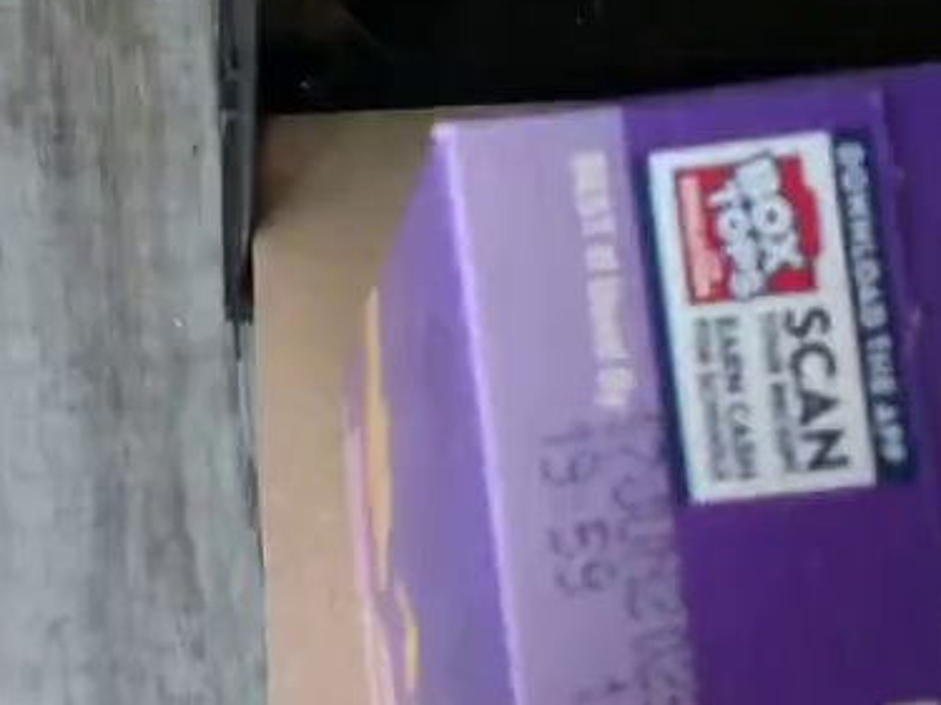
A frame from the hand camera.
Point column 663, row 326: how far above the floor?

277mm

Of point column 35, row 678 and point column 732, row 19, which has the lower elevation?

Point column 35, row 678

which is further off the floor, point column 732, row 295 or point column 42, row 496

Point column 732, row 295

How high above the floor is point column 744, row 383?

277mm

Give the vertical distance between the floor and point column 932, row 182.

278mm

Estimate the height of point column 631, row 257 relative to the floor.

277mm

